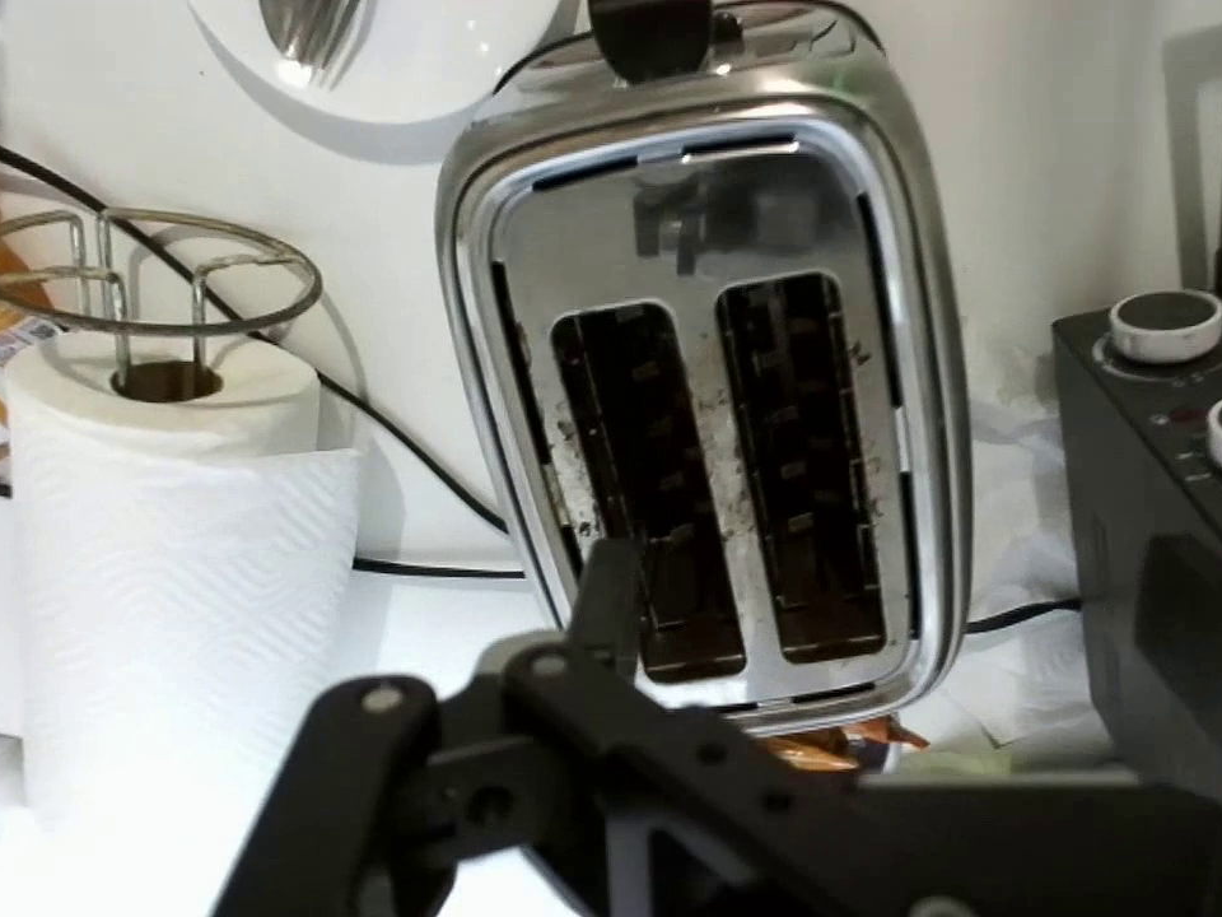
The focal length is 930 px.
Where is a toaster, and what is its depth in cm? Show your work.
Pixel: (691, 224)
Edges: (471, 404), (957, 331)
Apparent size = √((957 - 471)² + (404 - 331)²) = 491 px
Real size ≈ 14.6 cm
Distance from the camera = focal length × real size / apparent size = 930 × 14.6 / 491 = 27.7 cm
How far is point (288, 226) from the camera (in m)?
0.44
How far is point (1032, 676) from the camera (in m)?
0.54
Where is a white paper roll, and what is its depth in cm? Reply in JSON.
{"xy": [182, 498], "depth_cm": 39.0}
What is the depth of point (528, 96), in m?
0.27
